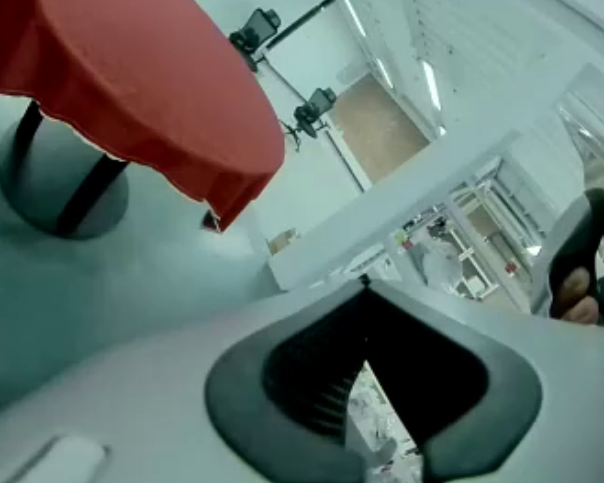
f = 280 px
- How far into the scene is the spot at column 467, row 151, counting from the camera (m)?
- Approx. 1.22 m.
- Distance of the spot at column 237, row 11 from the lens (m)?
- Approx. 3.12 m.
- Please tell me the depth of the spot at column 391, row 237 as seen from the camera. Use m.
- Approx. 1.59 m.
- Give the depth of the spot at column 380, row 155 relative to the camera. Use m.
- Approx. 6.38 m.
